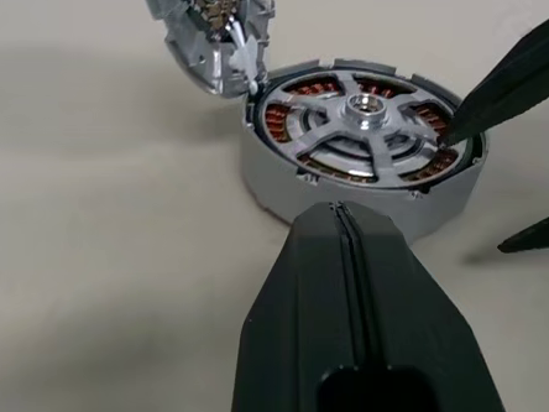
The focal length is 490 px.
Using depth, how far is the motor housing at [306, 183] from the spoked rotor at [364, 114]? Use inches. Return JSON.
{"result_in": 1.6}
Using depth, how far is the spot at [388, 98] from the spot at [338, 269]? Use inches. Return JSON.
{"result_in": 5.6}
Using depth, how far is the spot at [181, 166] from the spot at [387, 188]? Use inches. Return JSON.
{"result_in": 3.3}
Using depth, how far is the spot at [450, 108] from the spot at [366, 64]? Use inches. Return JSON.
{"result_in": 1.7}
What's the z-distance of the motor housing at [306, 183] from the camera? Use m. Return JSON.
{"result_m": 0.162}
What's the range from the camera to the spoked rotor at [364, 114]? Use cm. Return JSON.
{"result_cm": 18.0}
